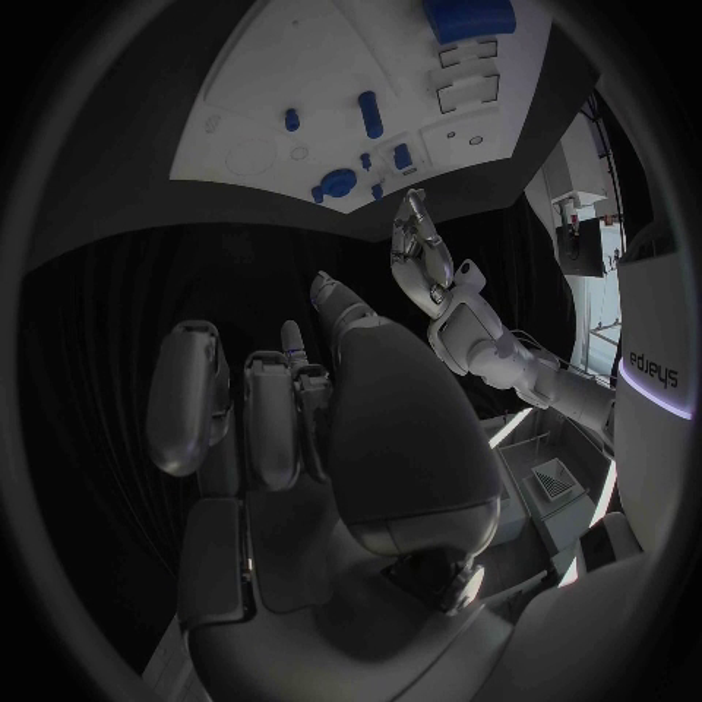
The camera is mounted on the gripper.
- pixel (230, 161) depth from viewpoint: 16.8 cm
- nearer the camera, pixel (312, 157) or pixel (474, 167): Pixel (312, 157)
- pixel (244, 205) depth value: 28.3 cm
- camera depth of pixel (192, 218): 24.1 cm
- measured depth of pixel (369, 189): 35.2 cm
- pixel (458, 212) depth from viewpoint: 58.1 cm
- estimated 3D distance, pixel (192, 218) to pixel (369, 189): 33.8 cm
